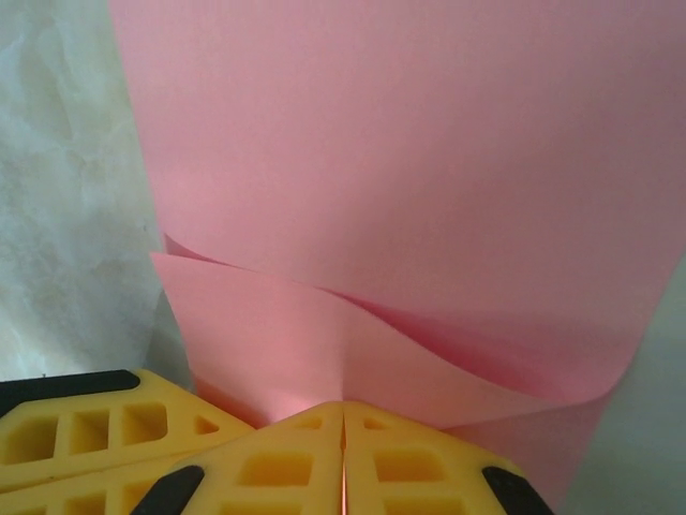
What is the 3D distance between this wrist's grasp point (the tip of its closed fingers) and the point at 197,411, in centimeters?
3.7

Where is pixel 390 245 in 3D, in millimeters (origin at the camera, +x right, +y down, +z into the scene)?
(8, -3, 72)

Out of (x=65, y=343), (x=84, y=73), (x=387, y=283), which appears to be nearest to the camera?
(x=387, y=283)

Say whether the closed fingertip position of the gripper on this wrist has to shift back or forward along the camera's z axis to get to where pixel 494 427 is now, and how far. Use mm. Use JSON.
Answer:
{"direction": "back", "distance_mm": 19}

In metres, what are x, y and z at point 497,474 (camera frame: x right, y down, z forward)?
(0.022, 0.031, 0.061)

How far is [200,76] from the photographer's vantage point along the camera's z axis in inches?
3.21

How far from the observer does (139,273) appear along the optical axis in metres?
0.12

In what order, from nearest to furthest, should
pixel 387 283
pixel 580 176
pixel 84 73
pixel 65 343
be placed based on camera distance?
pixel 580 176, pixel 387 283, pixel 84 73, pixel 65 343

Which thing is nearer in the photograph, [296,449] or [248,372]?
[296,449]

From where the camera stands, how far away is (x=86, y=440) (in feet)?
0.30

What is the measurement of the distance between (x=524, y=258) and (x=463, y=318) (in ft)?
0.05

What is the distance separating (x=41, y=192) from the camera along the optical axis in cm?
13.6

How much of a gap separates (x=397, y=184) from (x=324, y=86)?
0.065 feet

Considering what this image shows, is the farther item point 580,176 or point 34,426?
point 34,426

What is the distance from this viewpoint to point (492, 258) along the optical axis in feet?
0.21

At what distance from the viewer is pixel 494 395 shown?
0.232 feet

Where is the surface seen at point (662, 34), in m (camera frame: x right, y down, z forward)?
(0.036, -0.025, 0.047)

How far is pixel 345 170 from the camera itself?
0.07 meters

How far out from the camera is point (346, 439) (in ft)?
0.24

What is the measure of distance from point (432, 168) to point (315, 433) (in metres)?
0.05

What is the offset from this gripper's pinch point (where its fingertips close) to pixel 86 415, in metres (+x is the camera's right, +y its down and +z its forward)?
(-0.059, 0.000, 0.002)

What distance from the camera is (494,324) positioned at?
0.07 m

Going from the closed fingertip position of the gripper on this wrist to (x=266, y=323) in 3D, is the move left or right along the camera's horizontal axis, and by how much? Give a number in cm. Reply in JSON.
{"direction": "left", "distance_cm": 1.8}

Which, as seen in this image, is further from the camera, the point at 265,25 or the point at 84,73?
the point at 84,73

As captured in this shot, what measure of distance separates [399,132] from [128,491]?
0.269ft

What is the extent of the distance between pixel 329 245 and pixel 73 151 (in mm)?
88
